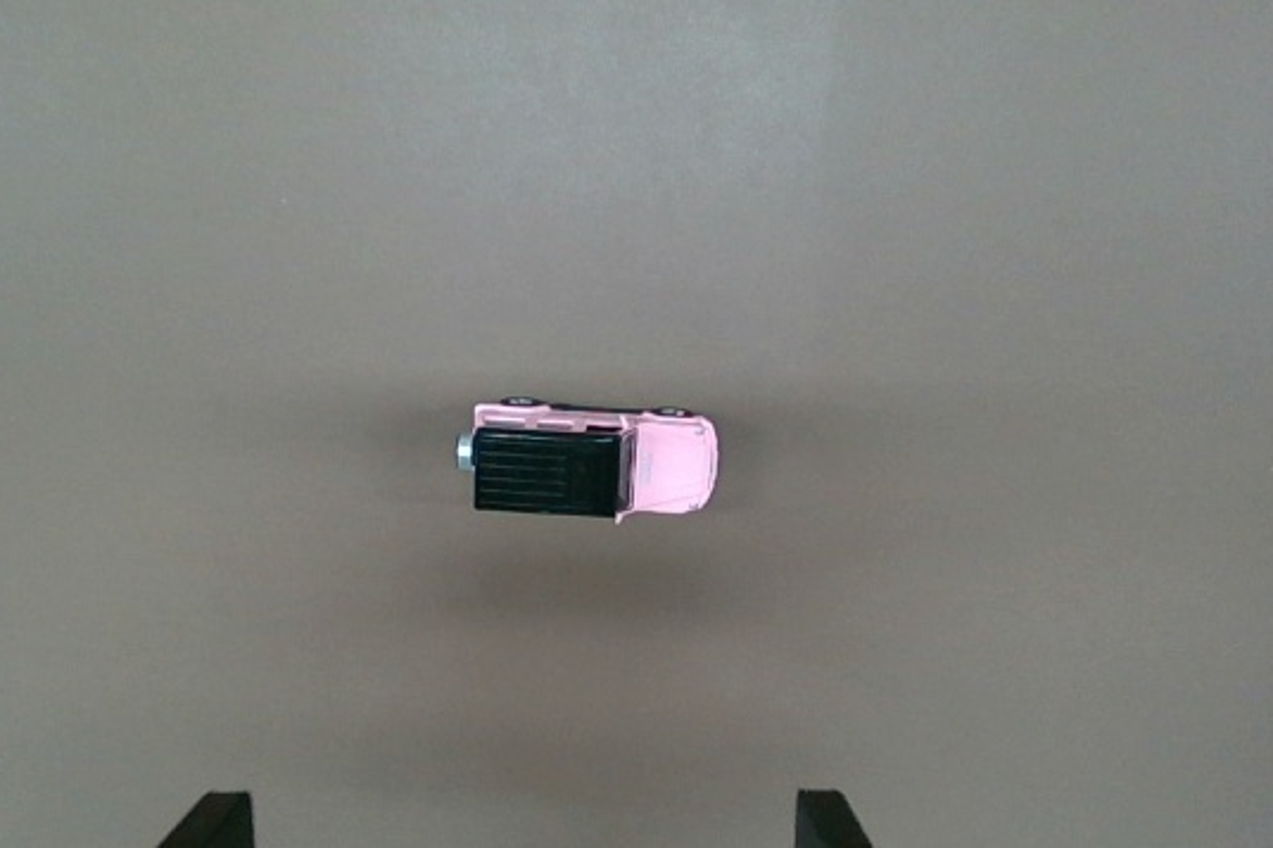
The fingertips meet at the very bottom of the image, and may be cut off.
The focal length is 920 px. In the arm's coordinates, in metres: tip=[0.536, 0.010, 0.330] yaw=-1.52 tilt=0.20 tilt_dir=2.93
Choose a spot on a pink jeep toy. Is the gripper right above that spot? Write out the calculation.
Pink jeep toy: at (537, 457)
Spot straight below the gripper: (592, 431)
Offset right in the picture: about -0.026 m
Offset up in the picture: about -0.010 m
Picture right, in the arm's axes = (cos(yaw), sin(yaw)) = (cos(-1.52), sin(-1.52)) = (0.051, -0.999)
Picture up, in the arm's axes = (-sin(yaw), cos(yaw)) = (0.999, 0.051)
Move = offset right * picture right + offset up * picture up = -0.026 * (0.051, -0.999) + (-0.010) * (0.999, 0.051) = (-0.011, 0.025) m
New position = tip + move = (0.536, 0.010) + (-0.011, 0.025) = (0.525, 0.035) m
Distance to move = sqrt((-0.011)^2 + 0.025^2) = 0.027 m
Lined up (within 0.02 m)? 0.027 >= 0.02, so no
